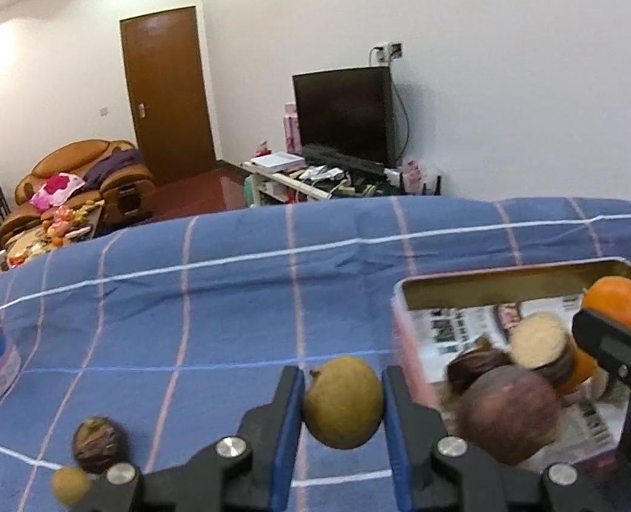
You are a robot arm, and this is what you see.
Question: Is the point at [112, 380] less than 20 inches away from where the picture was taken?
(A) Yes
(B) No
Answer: A

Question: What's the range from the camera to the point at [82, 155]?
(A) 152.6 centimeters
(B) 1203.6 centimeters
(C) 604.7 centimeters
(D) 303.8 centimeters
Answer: D

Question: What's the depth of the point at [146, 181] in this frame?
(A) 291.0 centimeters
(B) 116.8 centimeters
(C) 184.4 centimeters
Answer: A

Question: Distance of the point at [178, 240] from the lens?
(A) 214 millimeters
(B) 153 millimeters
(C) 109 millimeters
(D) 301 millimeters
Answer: D

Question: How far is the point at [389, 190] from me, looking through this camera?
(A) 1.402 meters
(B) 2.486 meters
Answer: A

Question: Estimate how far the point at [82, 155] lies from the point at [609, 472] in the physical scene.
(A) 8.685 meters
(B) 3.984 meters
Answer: B

